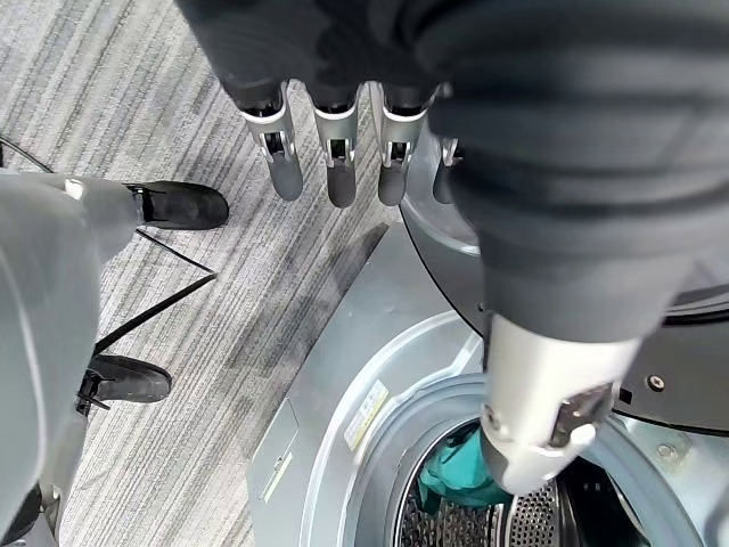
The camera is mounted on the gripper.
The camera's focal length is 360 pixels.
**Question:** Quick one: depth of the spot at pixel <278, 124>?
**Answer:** Approx. 12.7 centimetres.

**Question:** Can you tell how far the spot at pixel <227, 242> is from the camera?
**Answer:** Approx. 54.2 centimetres.

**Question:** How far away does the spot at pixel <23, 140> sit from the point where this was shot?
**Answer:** Approx. 43.2 centimetres.

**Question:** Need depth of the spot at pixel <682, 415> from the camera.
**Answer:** Approx. 18.8 centimetres.

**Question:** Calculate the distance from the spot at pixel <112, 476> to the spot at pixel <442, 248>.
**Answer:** Approx. 66.0 centimetres.

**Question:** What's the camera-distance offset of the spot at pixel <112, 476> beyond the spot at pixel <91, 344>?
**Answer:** Approx. 39.2 centimetres.

